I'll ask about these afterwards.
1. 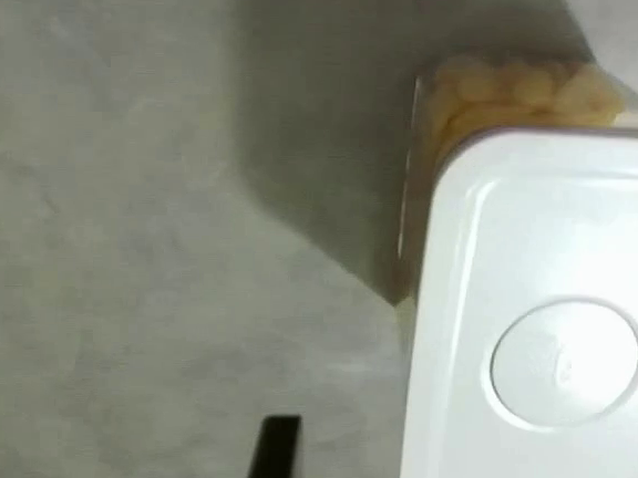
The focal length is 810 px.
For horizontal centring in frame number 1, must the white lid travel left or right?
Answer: Left.
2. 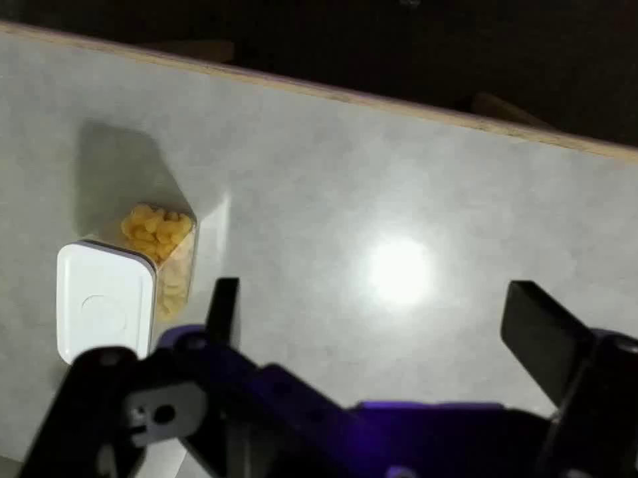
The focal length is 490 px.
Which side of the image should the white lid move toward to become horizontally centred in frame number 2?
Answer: Right.
